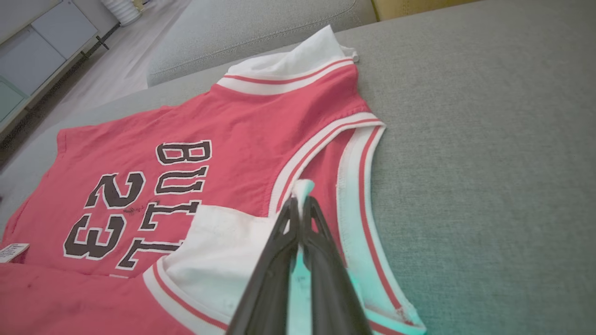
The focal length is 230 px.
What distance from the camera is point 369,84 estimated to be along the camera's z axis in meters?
0.210

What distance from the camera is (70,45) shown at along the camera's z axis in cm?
189.2

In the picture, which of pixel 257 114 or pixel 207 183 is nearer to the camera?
pixel 207 183

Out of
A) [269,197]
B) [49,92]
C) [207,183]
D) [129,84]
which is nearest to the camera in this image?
[269,197]

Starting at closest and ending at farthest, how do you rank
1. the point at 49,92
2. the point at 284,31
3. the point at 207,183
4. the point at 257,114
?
the point at 207,183, the point at 257,114, the point at 284,31, the point at 49,92

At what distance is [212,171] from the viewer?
19.5 cm

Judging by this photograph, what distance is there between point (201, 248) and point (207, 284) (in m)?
0.024

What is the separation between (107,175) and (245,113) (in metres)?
0.171

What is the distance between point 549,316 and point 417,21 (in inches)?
12.02

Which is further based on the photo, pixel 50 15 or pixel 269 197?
pixel 50 15

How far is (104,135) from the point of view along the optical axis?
11.49 inches

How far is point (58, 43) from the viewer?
5.942 feet

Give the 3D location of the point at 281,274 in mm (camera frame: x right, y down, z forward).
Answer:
(-5, 27, 70)

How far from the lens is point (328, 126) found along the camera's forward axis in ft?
0.602

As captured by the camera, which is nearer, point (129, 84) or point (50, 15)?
point (129, 84)

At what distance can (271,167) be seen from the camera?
0.592 feet

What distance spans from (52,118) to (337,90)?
7.948ft

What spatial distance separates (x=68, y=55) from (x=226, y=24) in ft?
8.040

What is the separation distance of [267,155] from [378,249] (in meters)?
0.108

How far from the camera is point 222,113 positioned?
235 mm

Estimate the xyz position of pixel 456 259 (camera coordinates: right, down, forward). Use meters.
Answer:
(0.086, 0.040, 0.123)

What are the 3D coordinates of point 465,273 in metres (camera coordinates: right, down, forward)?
(0.088, 0.046, 0.119)

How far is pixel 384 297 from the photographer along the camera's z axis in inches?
4.70
